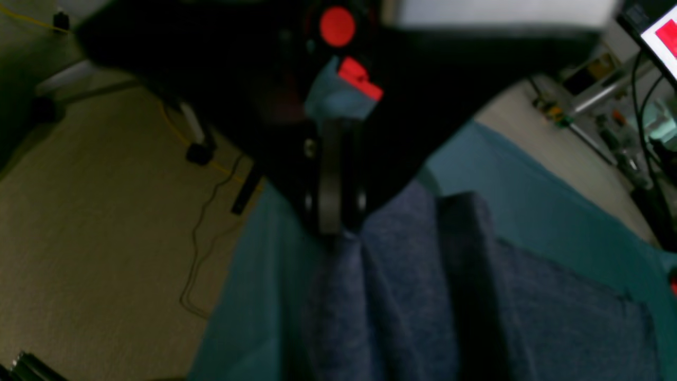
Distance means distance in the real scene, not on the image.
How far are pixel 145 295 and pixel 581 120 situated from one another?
123.1cm

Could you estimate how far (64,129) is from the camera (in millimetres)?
819

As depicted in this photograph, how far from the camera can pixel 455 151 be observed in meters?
0.249

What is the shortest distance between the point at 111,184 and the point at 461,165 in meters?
0.949

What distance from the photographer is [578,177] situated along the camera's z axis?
1.449 feet

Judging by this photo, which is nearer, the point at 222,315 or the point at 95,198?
the point at 222,315

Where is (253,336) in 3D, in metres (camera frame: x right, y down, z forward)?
(-0.028, 0.048, 0.091)

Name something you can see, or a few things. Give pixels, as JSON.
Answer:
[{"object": "blue-grey fabric", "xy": [401, 297]}]

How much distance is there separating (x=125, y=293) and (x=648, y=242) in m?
1.104

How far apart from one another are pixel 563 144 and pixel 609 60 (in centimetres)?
78.9

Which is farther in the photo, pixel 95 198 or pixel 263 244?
pixel 95 198

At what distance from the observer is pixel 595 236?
1.077ft

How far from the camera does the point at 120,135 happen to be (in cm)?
90.2

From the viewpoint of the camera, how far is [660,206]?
556 millimetres

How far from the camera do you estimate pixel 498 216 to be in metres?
0.225

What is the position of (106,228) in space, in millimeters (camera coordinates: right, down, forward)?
(-614, 102, 750)

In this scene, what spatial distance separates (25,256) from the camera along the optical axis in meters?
0.626

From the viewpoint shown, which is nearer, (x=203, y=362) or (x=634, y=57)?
(x=203, y=362)
